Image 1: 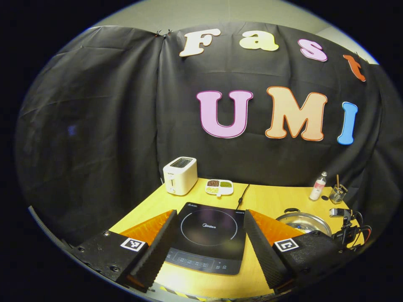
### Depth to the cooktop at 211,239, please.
Approximately 32.7 cm.

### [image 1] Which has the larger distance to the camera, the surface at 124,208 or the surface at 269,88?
I'd go with the surface at 124,208.

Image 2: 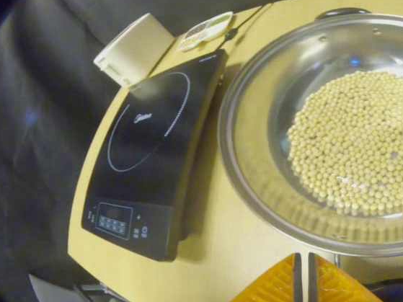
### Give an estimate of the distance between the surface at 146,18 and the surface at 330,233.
Just about 76.3 cm.

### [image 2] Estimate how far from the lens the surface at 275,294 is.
It's roughly 8.6 cm from the lens.

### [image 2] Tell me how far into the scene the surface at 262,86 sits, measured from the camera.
About 25.4 cm.

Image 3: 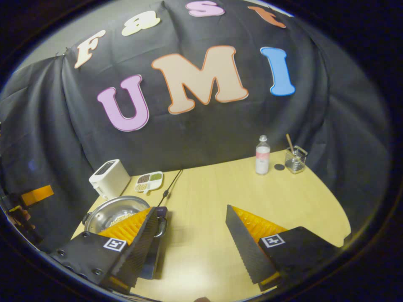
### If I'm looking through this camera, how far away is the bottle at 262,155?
Close to 52.5 cm.

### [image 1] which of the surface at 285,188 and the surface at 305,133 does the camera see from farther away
I think the surface at 285,188.

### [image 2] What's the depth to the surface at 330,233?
Close to 14.2 cm.

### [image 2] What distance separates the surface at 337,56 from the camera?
About 23.2 cm from the camera.

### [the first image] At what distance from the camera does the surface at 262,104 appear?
That's 58.2 cm.

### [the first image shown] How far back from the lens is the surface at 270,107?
57.1 cm from the camera.

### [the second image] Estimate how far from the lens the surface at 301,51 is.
It's 24.1 cm away.

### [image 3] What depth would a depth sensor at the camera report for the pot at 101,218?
Estimated at 33.7 cm.

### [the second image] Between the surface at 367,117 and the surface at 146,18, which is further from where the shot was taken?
It would be the surface at 146,18.

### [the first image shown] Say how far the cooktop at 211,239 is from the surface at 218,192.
roughly 34.5 cm

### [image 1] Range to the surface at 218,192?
Estimated at 66.1 cm.

